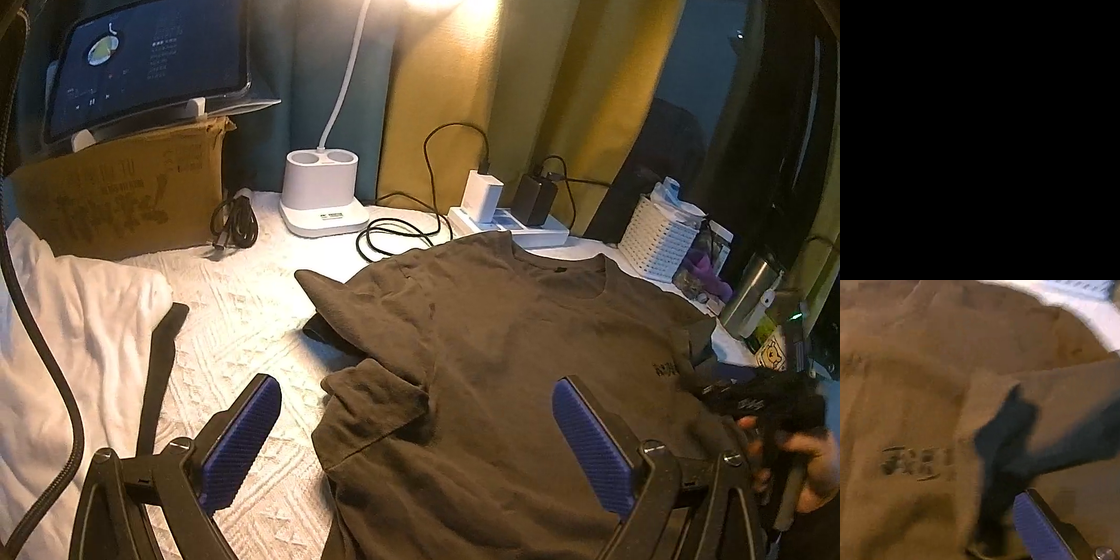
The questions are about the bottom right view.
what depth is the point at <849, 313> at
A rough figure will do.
The camera is 20 centimetres from the point at <849, 313>.
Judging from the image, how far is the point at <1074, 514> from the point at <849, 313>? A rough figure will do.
Around 21 centimetres.
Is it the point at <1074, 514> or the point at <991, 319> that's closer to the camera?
The point at <1074, 514> is nearer.
